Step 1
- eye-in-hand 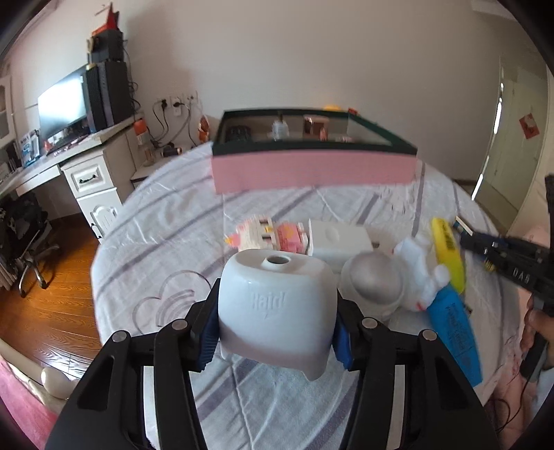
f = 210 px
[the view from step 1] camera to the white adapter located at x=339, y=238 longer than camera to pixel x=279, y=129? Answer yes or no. No
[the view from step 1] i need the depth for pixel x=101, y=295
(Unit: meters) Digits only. 0.129
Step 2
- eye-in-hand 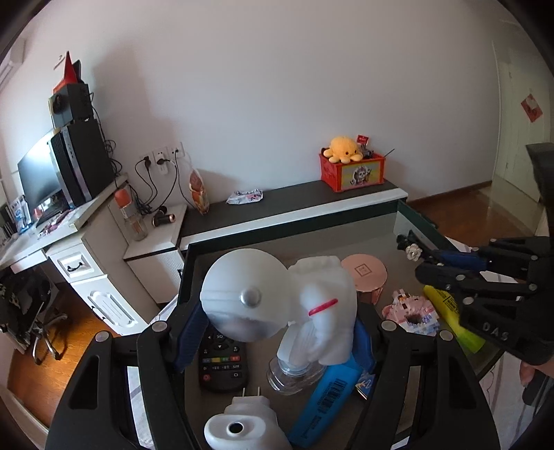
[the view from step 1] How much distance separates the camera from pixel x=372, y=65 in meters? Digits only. 1.051
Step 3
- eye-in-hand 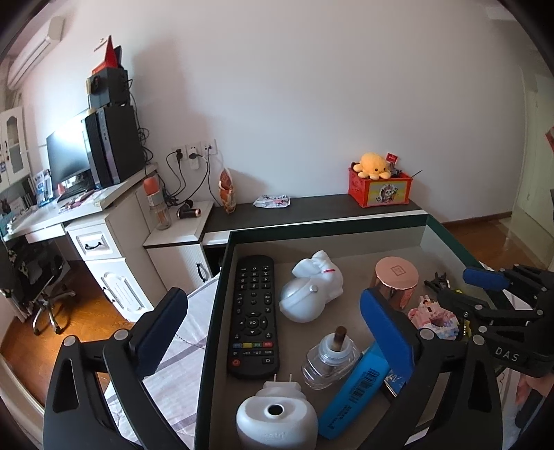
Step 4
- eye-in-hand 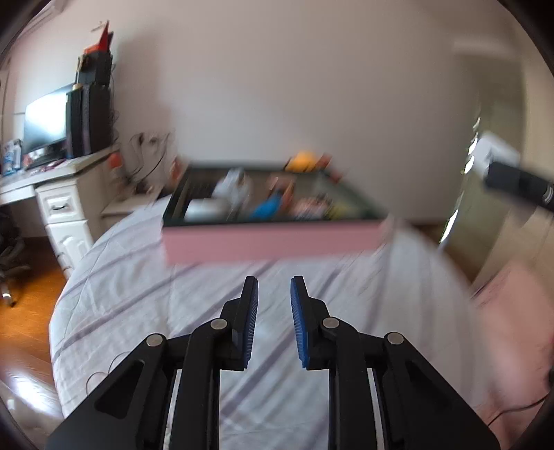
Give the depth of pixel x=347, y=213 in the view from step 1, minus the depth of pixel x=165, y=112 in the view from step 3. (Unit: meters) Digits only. -0.713
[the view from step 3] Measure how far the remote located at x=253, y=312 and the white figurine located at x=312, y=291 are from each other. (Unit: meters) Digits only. 0.063
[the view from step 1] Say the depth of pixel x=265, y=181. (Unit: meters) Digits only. 0.243
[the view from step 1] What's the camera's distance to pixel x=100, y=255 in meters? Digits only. 0.164
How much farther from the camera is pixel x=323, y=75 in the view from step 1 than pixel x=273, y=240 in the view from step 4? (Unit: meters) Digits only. 0.873
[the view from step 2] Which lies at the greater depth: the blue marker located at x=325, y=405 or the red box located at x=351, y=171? red box
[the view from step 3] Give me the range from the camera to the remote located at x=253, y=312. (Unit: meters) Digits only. 0.196
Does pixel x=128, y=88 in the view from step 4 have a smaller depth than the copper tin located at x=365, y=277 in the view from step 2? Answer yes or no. No
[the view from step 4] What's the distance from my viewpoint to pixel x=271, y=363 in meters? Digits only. 0.133
